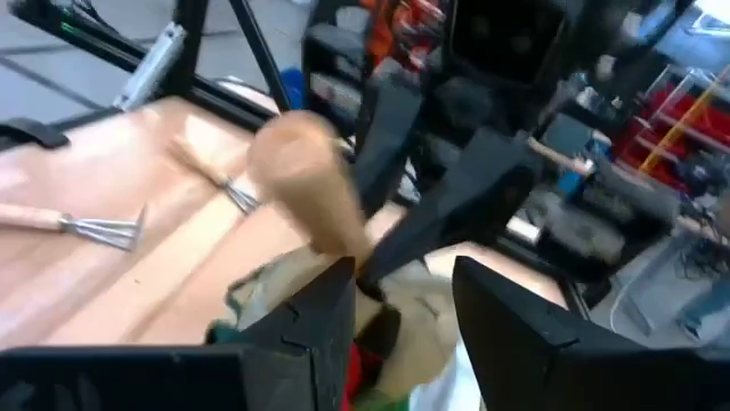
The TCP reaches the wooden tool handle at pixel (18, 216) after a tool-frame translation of 29 cm left, 5 cm down and 18 cm forward.
